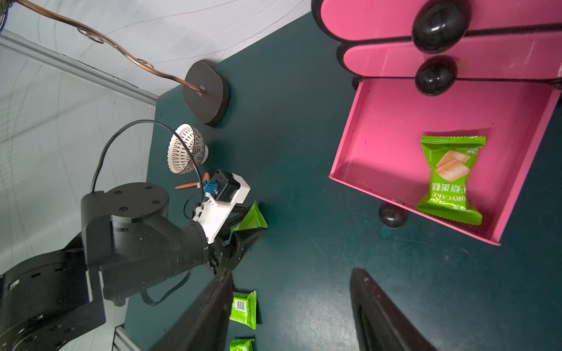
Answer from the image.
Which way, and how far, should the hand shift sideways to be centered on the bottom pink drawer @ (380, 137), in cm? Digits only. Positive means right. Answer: +12.7
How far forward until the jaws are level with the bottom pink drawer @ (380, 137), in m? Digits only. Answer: 0.200
